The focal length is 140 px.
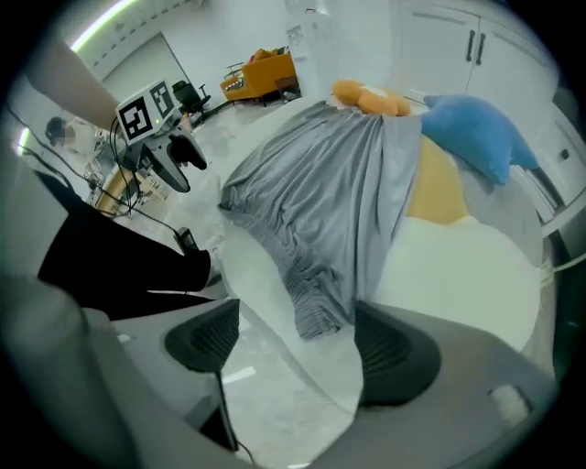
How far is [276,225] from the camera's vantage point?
185 millimetres

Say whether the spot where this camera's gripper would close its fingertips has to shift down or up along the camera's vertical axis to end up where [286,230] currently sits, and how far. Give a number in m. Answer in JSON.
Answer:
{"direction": "up", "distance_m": 0.061}

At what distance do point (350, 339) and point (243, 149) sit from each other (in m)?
0.461

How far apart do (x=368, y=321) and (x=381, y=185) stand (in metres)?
0.164

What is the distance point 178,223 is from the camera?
647mm

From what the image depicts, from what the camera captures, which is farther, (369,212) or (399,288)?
(369,212)

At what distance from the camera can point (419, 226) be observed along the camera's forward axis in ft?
0.418

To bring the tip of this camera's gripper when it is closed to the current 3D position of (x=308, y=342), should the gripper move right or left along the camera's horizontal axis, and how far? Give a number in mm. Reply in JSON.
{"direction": "right", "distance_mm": 22}

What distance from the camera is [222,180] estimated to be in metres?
0.317

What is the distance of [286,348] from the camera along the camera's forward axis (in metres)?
0.130

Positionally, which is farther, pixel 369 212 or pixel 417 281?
pixel 369 212

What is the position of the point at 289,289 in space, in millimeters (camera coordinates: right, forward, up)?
(-3, 147, -57)

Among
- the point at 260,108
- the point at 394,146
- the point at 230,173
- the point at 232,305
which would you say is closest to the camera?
the point at 232,305

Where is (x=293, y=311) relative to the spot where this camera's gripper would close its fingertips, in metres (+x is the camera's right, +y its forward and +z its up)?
(0.008, 0.030, -0.027)

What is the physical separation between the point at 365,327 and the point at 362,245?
87 millimetres

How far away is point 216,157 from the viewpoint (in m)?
0.898

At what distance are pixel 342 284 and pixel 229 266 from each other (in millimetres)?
161

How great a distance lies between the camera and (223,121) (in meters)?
1.428

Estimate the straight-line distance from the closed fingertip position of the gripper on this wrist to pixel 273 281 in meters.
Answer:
0.057

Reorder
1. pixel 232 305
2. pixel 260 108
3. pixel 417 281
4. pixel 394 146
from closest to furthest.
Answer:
1. pixel 232 305
2. pixel 417 281
3. pixel 394 146
4. pixel 260 108

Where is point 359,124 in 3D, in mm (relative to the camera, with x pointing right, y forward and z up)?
(129, 211, 218)

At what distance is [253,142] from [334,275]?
40.3 cm

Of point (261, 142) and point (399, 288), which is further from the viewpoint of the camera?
point (261, 142)

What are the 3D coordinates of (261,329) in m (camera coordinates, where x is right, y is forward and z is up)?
(-0.039, 0.153, -0.116)

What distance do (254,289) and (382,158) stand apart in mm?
257

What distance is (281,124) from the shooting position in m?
0.338

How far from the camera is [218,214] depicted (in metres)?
0.575
